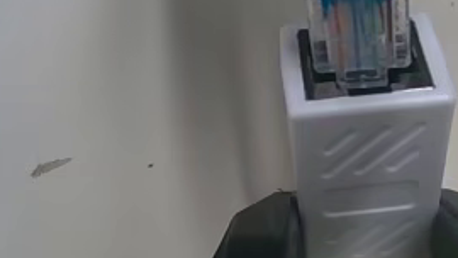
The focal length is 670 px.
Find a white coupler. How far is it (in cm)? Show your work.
Location: (370, 150)
Edges: (293, 151), (448, 135)
Apparent size = sqrt((448 - 293)^2 + (151 - 135)^2) = 156 px
True size: about 2.0 cm
Depth = focal length * true size / apparent size = 670 * 2.0 / 156 = 8.6 cm
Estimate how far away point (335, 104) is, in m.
0.082
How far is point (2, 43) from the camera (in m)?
0.140
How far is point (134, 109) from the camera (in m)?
0.126
